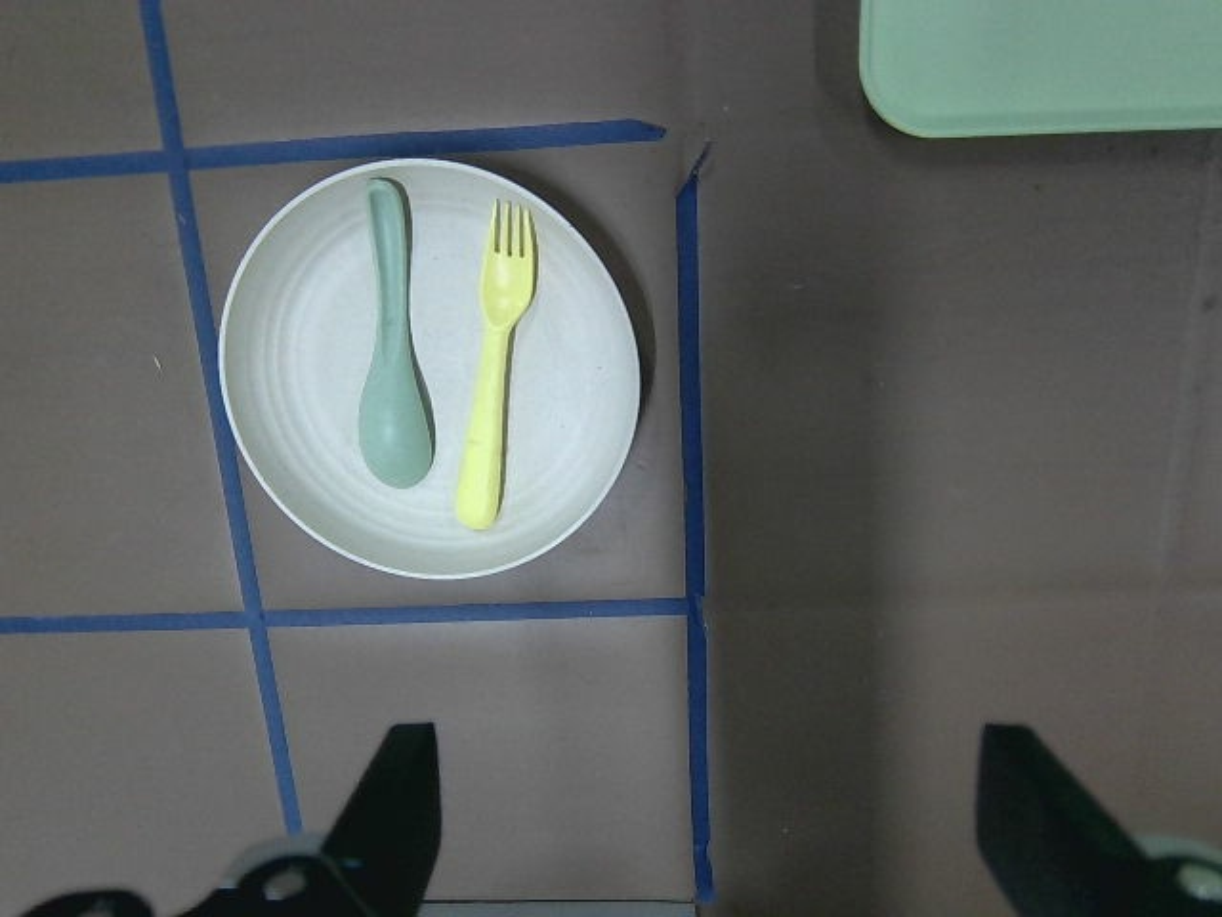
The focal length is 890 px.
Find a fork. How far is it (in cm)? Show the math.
Pixel: (506, 277)
Opposite edges: (479, 530), (516, 205)
Apparent size = sqrt((516 - 479)^2 + (530 - 205)^2) = 327 px
Physical size: about 16.0 cm
Depth = focal length * physical size / apparent size = 890 * 16.0 / 327 = 43.5 cm
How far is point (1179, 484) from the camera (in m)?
0.45
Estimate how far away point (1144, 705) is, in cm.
48.5
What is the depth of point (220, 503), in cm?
46.9
